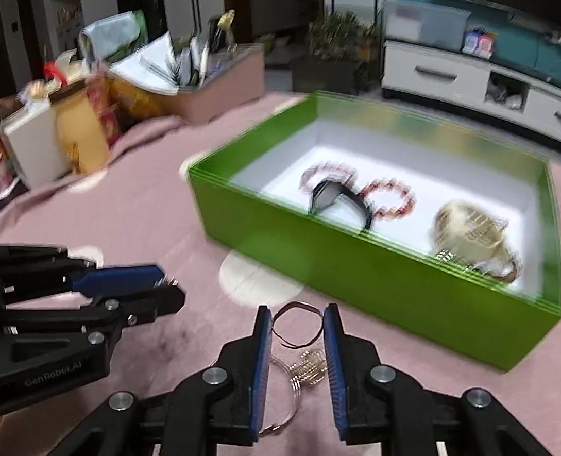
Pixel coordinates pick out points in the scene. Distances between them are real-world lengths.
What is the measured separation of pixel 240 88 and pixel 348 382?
1.757 ft

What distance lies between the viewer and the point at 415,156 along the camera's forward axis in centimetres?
32.7

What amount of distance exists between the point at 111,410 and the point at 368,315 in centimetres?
18.6

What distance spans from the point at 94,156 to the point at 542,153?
6.208ft

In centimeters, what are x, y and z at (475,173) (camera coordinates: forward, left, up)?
(29.1, -20.8, 6.0)

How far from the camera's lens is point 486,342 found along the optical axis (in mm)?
157

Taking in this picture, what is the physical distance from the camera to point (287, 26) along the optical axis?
10.227ft

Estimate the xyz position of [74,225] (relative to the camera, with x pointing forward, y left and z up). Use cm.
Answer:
(32.2, 24.6, 0.4)

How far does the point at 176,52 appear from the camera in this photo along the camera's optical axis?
20.43 inches

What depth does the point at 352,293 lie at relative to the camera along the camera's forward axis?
208 mm

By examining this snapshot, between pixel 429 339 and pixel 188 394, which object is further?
pixel 429 339

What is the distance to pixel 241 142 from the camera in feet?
0.93

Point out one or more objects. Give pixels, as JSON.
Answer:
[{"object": "gold bangle", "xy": [299, 371]}]

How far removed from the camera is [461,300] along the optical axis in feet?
0.50

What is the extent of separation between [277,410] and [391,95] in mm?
1887

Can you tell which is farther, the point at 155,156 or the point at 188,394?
the point at 155,156

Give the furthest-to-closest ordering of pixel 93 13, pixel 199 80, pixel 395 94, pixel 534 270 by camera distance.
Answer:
pixel 93 13 > pixel 395 94 > pixel 199 80 > pixel 534 270

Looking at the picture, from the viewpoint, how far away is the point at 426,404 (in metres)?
0.06
